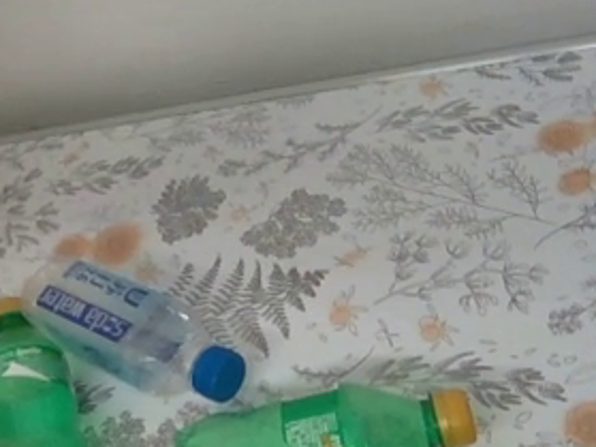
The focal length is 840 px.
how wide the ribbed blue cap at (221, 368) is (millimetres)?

31 millimetres

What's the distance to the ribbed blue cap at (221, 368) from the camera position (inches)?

19.5 inches

